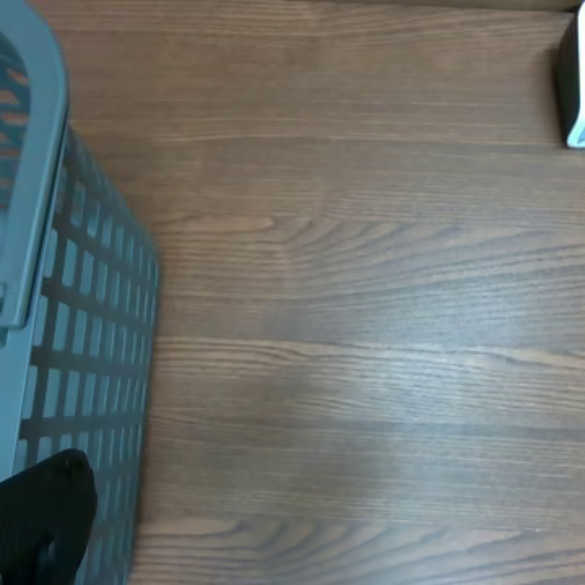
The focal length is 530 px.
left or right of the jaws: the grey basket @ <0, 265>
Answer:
Left
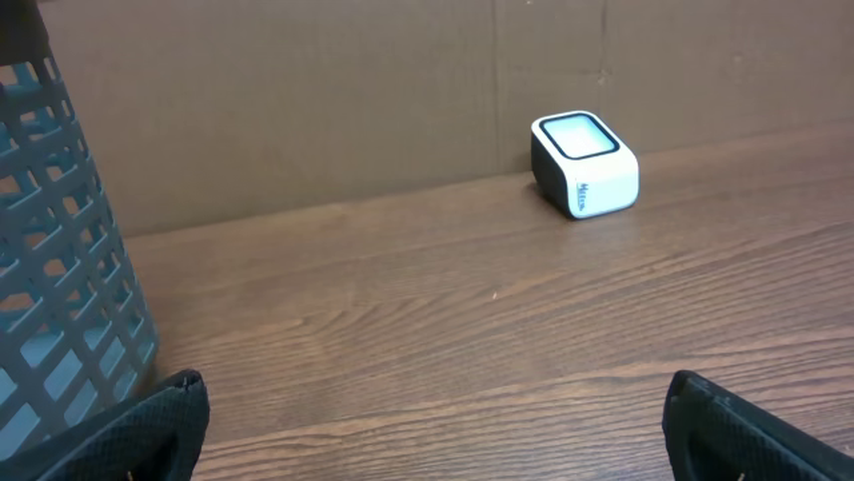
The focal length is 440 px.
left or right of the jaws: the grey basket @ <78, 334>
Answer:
Left
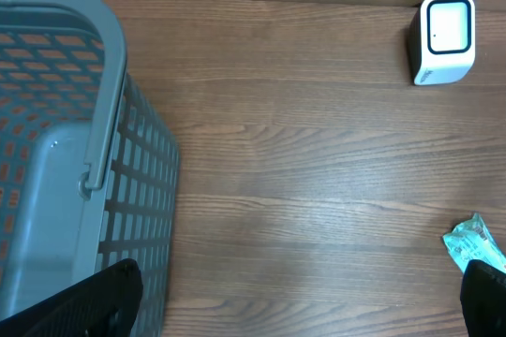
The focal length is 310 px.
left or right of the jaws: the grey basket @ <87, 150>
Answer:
Left
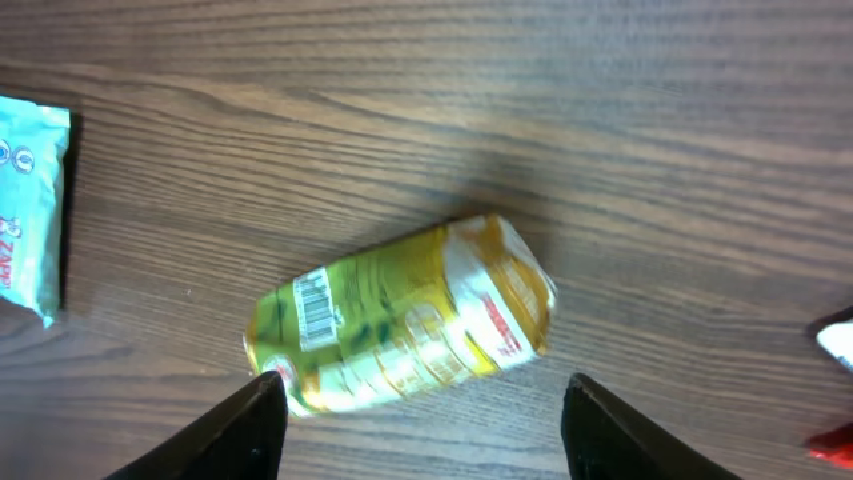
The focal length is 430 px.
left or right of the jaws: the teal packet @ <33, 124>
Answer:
Left
